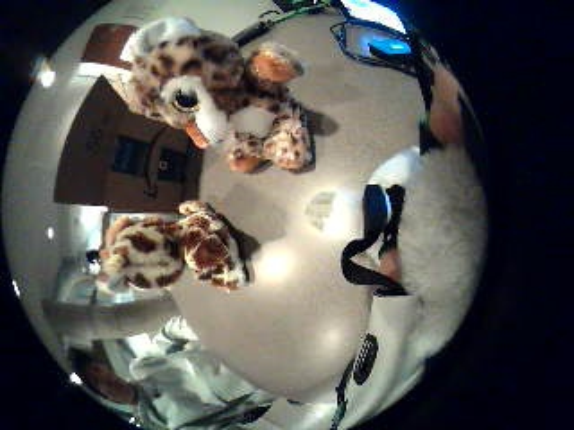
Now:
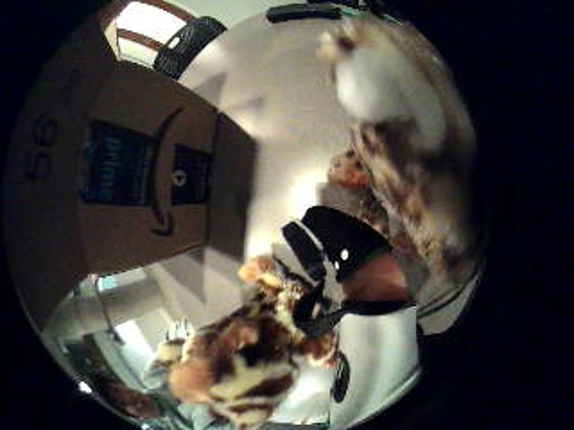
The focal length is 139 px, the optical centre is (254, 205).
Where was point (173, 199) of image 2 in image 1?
[158, 176]
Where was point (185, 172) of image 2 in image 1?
[167, 162]
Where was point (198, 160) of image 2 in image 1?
[176, 156]
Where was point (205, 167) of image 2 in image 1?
[182, 161]
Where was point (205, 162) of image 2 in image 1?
[182, 158]
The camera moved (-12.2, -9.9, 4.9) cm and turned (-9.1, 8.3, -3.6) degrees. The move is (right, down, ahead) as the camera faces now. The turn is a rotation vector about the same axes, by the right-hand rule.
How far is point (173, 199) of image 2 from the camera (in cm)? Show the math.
Match in image 1: (158, 176)
Lens distortion: too large to triangulate
Depth ≈ 14.7 cm
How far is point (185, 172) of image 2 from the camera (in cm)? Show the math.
Match in image 1: (167, 162)
Lens distortion: too large to triangulate
Depth ≈ 15.8 cm
